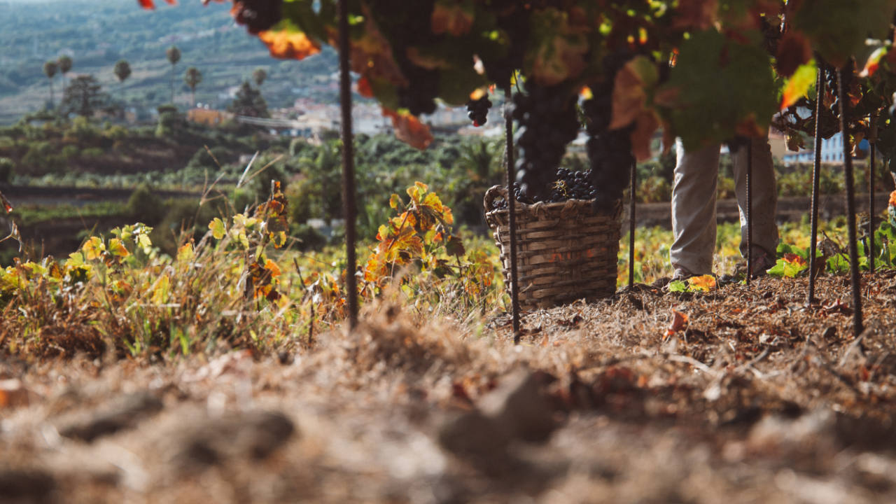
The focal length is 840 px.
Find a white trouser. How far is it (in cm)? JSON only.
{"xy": [703, 203], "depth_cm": 296.3}
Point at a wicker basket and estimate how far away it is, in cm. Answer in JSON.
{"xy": [557, 248], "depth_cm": 272.0}
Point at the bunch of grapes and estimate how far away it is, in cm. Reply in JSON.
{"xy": [607, 141], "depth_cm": 147.8}
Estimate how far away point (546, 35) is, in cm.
145.3
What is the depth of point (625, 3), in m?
1.482
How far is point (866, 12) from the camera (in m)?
1.435
